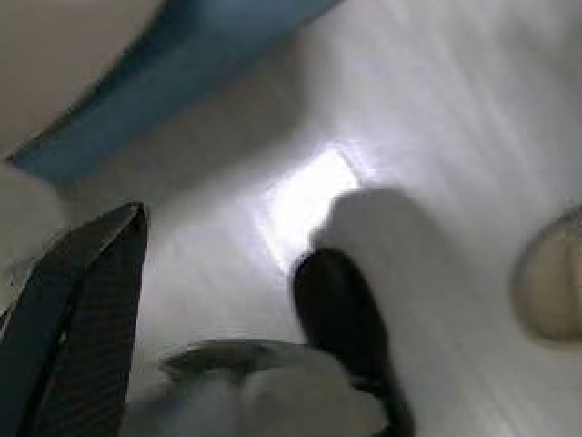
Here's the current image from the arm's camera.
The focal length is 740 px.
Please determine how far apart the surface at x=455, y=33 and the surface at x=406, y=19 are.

4.5 centimeters

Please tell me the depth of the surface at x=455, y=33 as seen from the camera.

62.9 centimeters

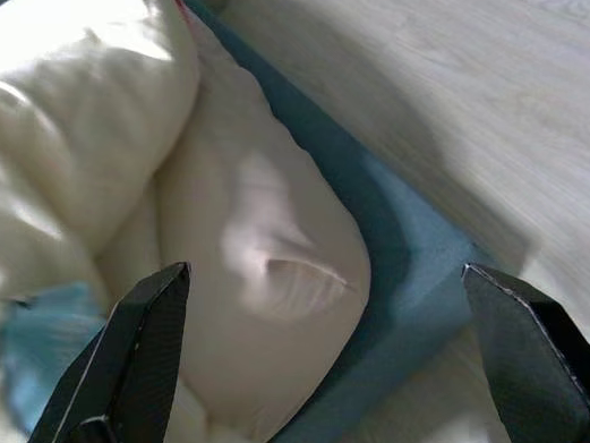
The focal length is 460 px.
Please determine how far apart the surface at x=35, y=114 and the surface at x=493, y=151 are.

56.7 centimeters

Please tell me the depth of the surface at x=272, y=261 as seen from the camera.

28.8 centimeters

